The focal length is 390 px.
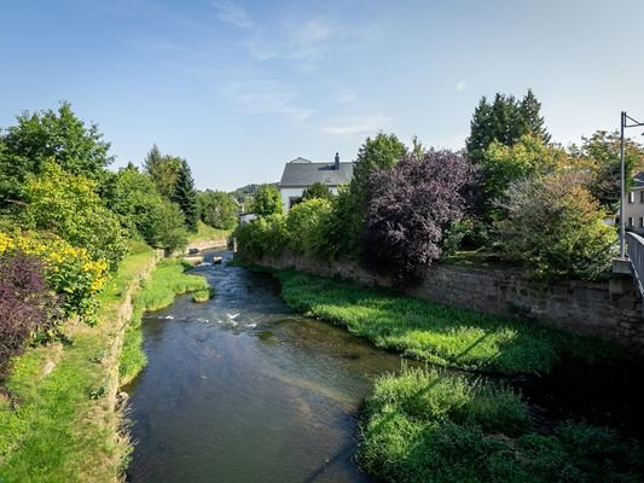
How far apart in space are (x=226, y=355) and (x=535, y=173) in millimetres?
13766

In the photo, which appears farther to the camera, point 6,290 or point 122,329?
point 122,329

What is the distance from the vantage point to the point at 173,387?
9813 mm

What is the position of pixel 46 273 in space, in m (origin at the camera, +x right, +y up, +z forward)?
(-5.85, -0.68, 8.55)

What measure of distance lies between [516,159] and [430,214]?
4.88 metres

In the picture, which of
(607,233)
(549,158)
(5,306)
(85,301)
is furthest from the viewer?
(549,158)

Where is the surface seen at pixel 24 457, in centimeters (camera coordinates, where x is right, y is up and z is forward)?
(-415, -301, 562)

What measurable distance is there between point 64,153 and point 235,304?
12297 mm

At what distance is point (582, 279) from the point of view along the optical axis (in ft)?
37.4

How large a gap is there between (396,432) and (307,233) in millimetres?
17969

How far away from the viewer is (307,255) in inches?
1007

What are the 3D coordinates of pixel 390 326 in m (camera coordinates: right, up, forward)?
(2.32, -2.85, 13.03)

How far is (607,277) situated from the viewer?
11038 millimetres

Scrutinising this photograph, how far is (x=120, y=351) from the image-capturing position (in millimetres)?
11093

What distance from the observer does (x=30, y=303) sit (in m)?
7.13

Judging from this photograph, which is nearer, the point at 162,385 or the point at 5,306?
the point at 5,306

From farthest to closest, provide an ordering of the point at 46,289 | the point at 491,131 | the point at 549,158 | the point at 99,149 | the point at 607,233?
1. the point at 491,131
2. the point at 99,149
3. the point at 549,158
4. the point at 607,233
5. the point at 46,289

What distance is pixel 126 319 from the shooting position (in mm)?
14237

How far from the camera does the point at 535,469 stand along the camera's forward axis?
5628 mm

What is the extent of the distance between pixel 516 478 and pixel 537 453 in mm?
863

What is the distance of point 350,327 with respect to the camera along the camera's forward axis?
13956 millimetres

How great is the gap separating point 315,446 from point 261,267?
2475cm

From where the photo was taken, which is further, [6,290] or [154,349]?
[154,349]
